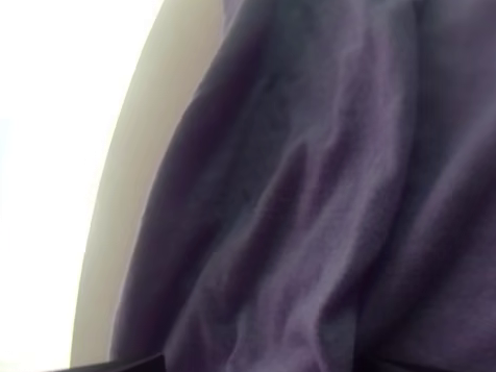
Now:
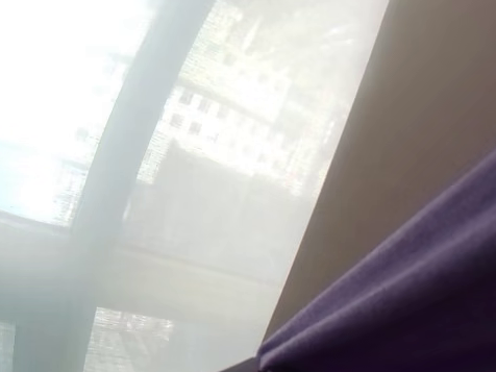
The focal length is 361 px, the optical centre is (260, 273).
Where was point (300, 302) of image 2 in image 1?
out of view
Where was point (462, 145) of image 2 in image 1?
[119, 251]
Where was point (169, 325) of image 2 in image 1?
out of view
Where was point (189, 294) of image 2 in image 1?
out of view
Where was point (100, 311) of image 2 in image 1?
out of view
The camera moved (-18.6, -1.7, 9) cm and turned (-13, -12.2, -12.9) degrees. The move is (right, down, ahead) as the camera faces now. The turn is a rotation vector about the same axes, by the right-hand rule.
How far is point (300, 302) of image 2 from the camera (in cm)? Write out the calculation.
Same point in image 1: out of view, so can't triangulate
Depth by eye ~ 32.0 cm
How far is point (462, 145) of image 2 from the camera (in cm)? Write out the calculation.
Same point in image 1: (119, 251)
Lens distortion: too large to triangulate
Depth by eye ~ 21.3 cm
